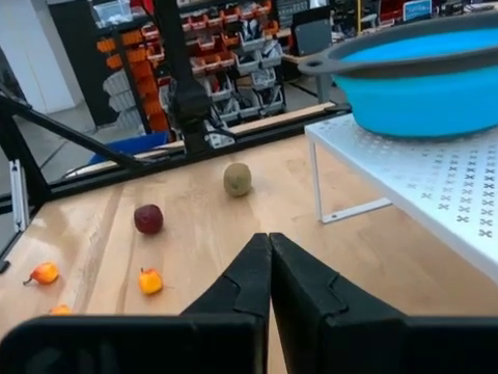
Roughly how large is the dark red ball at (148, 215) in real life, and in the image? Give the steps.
Real size ≈ 4.5 cm
Edge pixels: (148, 205), (148, 234)
Size in the image = 234 − 205 = 29 px
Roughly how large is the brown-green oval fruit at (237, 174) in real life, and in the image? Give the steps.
Real size ≈ 5.6 cm
Edge pixels: (237, 163), (237, 196)
Size in the image = 196 − 163 = 33 px
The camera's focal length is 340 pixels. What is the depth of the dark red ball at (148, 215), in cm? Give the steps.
Depth = focal length × real size / size in the image = 340 × 4.5 / 29 = 52.8 cm
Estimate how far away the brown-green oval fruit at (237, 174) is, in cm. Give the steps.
Depth = focal length × real size / size in the image = 340 × 5.6 / 33 = 57.7 cm
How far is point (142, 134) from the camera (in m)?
2.823
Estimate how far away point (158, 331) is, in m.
0.034
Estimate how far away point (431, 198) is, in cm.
22.8
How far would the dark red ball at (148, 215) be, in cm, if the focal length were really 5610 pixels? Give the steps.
Depth = focal length × real size / size in the image = 5610 × 4.5 / 29 = 870.5 cm
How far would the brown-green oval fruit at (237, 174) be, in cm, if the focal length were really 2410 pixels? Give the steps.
Depth = focal length × real size / size in the image = 2410 × 5.6 / 33 = 409.0 cm
